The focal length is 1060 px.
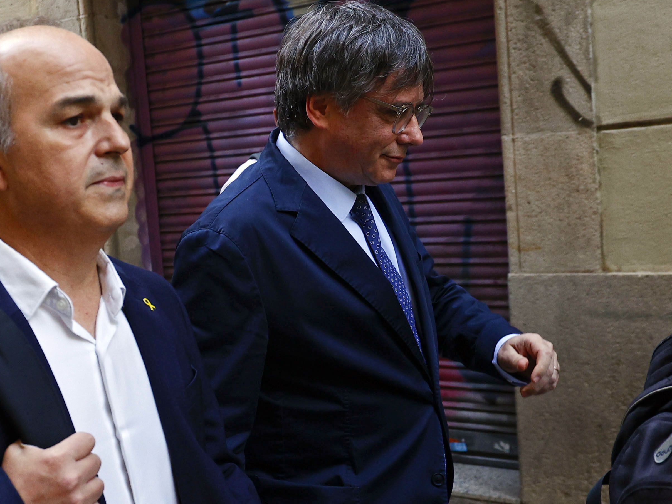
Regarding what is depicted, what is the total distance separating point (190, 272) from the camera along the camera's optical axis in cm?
239

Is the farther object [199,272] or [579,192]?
[579,192]

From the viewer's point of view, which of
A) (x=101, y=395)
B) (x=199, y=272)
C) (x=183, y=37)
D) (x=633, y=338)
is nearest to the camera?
(x=101, y=395)

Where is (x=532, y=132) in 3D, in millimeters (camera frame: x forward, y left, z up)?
(4330, -774, 471)

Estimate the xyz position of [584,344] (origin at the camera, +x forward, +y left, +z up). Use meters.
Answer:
(4.26, -0.98, -0.37)

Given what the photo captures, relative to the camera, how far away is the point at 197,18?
18.5 ft

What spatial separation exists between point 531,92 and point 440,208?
33.0 inches

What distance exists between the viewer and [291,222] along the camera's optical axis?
8.09 feet

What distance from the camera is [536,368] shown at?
2.70m

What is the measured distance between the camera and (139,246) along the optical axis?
596cm

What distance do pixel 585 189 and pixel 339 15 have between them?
6.32 feet

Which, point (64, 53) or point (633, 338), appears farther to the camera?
point (633, 338)

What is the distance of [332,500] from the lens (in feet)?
7.78

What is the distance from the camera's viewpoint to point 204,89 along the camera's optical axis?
566 cm

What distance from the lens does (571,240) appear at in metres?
4.28

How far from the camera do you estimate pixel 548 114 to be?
4.28 m

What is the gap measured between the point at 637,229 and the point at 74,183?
2891 mm

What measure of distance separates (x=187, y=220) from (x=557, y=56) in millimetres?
2441

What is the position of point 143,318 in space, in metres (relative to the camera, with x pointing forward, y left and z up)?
(1.91, 0.35, -0.12)

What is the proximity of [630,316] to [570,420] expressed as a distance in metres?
0.50

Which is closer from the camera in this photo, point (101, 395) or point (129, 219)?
point (101, 395)

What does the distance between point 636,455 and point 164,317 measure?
0.87 metres

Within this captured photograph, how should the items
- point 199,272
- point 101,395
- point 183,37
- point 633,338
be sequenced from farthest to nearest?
point 183,37 > point 633,338 > point 199,272 > point 101,395
